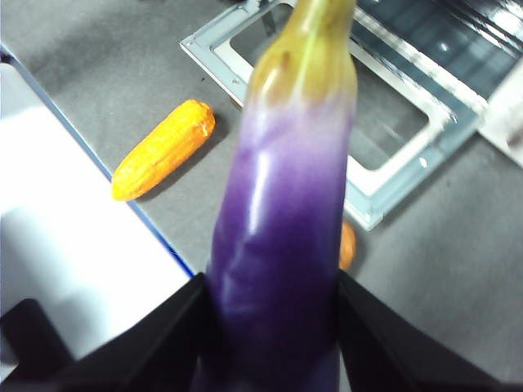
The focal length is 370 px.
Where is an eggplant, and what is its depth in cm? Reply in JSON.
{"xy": [282, 211], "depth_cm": 9.6}
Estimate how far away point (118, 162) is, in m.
0.42
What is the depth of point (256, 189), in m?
0.10
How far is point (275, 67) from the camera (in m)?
0.10
